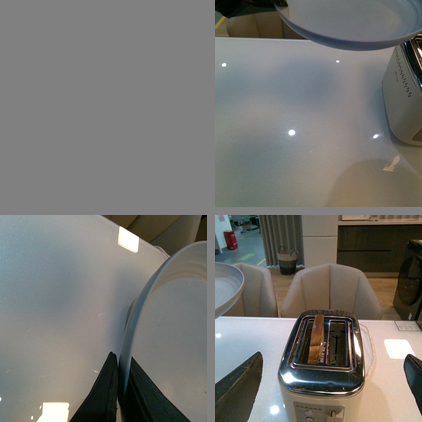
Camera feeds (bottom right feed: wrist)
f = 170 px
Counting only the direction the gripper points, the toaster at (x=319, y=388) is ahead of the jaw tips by 10.6 cm.
